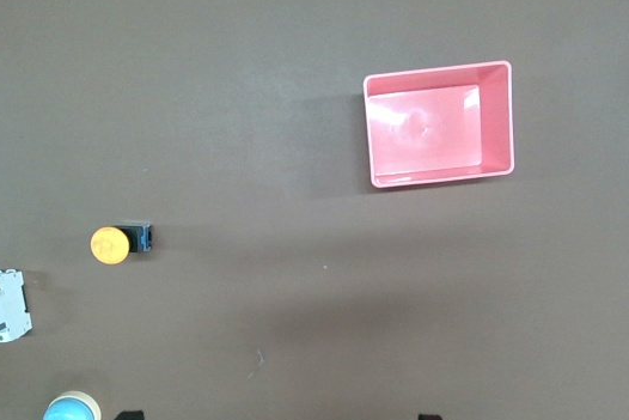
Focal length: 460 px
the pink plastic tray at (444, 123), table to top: 5.9 cm
